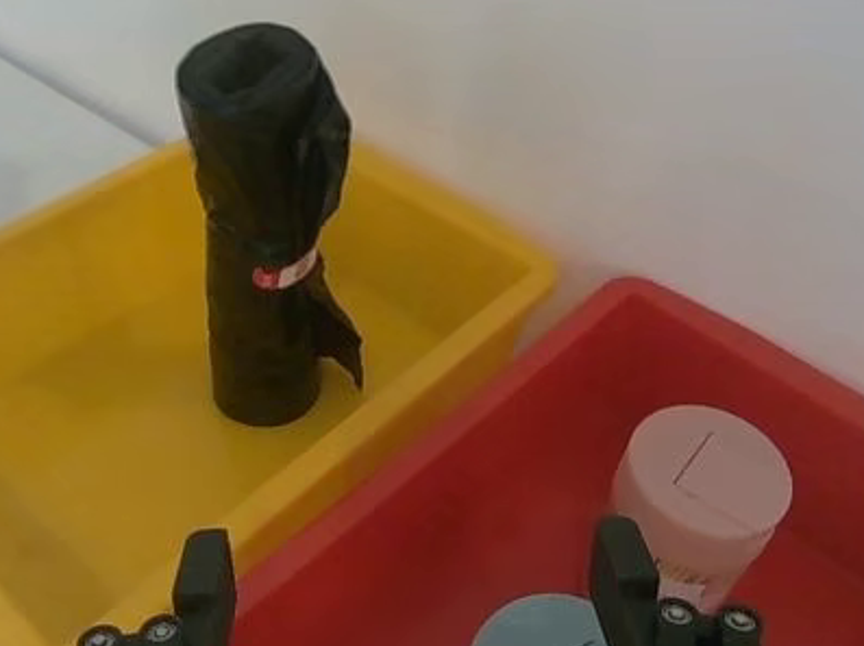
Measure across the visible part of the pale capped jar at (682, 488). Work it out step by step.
Real span ≈ 4.8 cm
Endpoints: (626, 446), (762, 548)
Span in the image = √((762 − 626)² + (548 − 446)²) = 170 px
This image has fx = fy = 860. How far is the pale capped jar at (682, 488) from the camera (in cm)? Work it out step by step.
Distance from the camera = focal length × real span ÷ span in the image = 860 × 4.8 ÷ 170 = 24.3 cm
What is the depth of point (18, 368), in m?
0.372
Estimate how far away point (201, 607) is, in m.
0.156
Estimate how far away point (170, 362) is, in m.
0.384
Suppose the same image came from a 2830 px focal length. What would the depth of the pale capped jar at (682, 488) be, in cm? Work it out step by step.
Distance from the camera = focal length × real span ÷ span in the image = 2830 × 4.8 ÷ 170 = 79.9 cm
